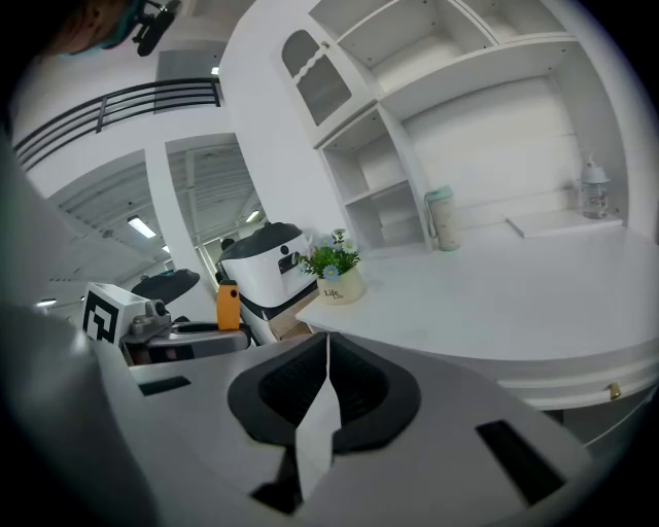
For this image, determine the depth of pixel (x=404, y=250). roughly 56.2 centimeters
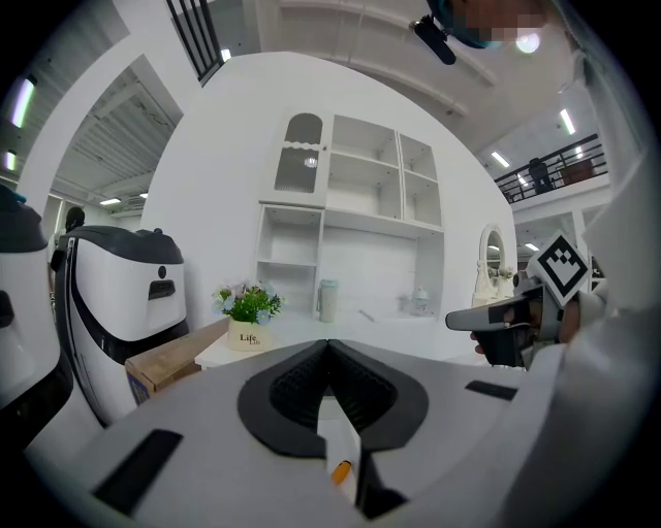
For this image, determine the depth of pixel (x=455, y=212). roughly 106.5 centimeters
